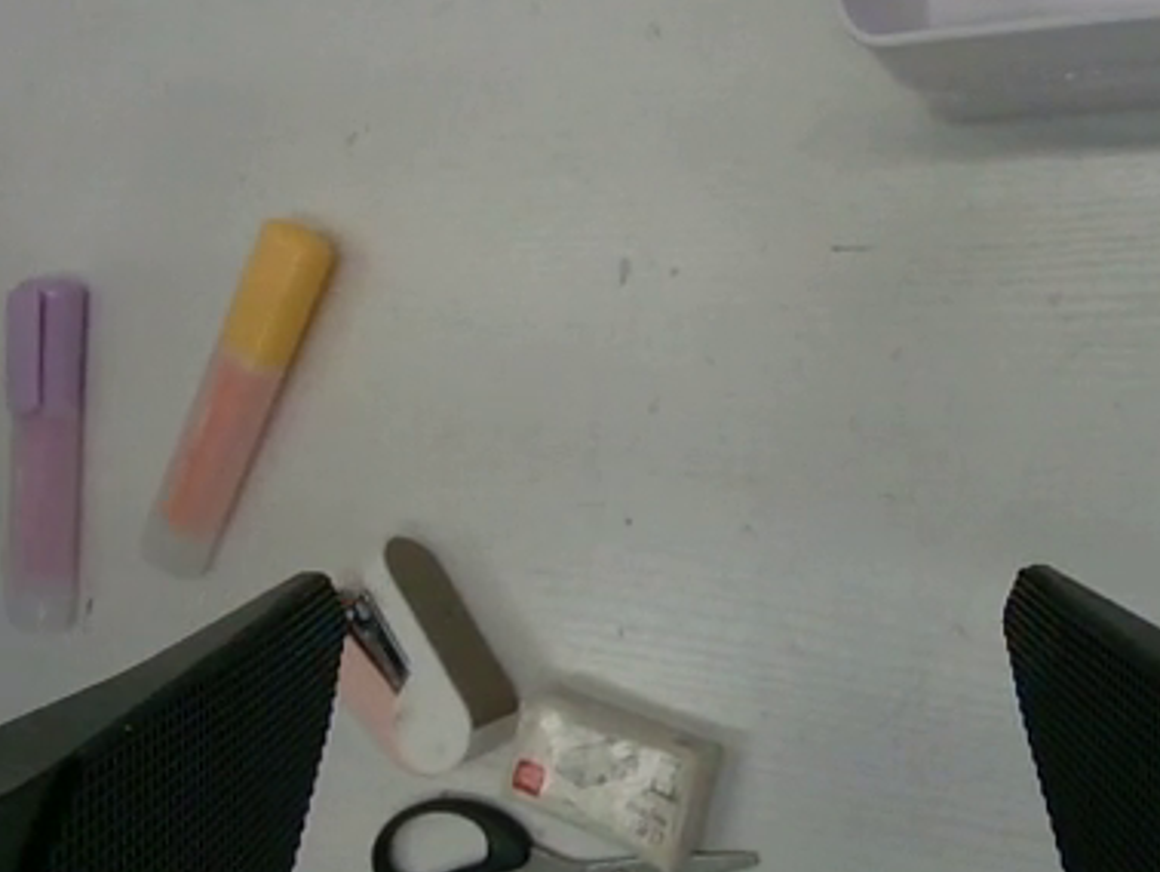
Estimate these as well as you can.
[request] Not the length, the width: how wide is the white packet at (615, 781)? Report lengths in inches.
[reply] I'd say 1.3in.
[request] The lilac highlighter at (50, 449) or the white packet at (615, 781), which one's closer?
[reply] The closer one is the white packet.
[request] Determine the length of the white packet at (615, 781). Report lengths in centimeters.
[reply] Roughly 5.5cm.
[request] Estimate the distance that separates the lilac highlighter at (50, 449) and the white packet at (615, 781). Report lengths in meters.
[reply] It comes to 0.227m.
